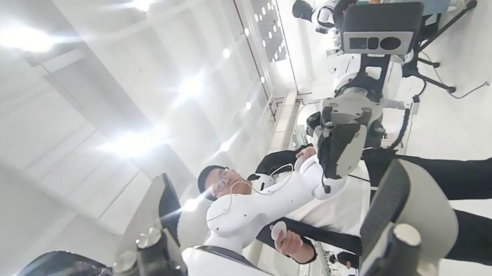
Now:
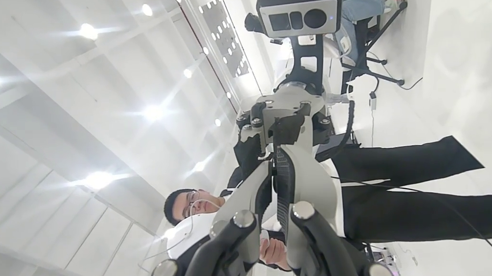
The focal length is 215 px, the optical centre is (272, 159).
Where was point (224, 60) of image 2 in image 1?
[263, 44]
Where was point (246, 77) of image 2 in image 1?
[282, 63]
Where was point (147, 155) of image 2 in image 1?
[179, 129]
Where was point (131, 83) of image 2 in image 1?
[173, 58]
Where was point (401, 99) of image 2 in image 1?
[449, 108]
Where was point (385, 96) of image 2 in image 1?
[430, 102]
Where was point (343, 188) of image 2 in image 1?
[372, 192]
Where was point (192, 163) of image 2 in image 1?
[219, 142]
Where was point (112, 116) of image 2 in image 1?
[153, 87]
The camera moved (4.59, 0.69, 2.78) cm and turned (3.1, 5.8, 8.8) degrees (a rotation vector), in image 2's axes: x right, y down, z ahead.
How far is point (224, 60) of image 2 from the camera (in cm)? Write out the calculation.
In image 1: (263, 44)
Lens distortion: small
With the camera's turn undone = (263, 44) rotated by (-3.1, -5.8, -8.8) degrees = (225, 61)
Disparity in x = 225 − 224 = 1 px, too small to triangulate
Estimated depth ≈ 652.5 cm
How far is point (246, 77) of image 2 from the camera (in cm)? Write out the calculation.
In image 1: (282, 63)
Lens distortion: small
With the camera's turn undone = (282, 63) rotated by (-3.1, -5.8, -8.8) degrees = (247, 78)
Disparity in x = 247 − 246 = 1 px, too small to triangulate
Estimated depth ≈ 672.7 cm
